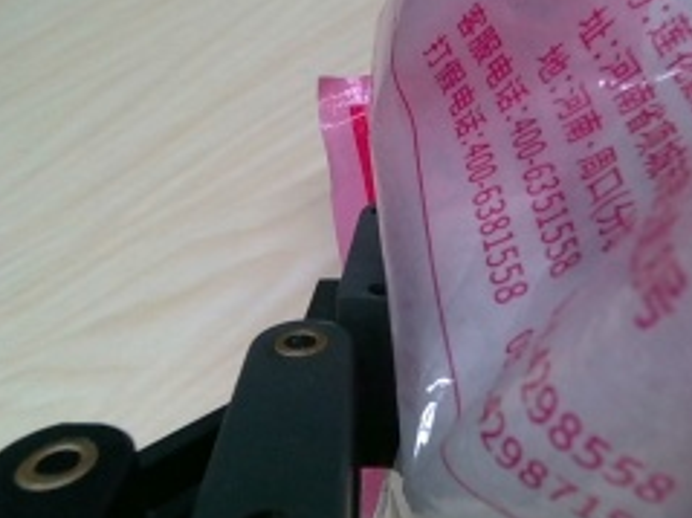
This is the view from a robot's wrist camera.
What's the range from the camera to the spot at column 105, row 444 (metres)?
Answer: Roughly 0.068 metres.
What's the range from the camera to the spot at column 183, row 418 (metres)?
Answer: Roughly 0.175 metres.
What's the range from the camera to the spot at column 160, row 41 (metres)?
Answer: Roughly 0.285 metres.
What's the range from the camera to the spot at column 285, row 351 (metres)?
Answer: Roughly 0.081 metres.
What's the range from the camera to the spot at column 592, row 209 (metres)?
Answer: Roughly 0.073 metres.
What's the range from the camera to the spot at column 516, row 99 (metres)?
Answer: Roughly 0.084 metres.
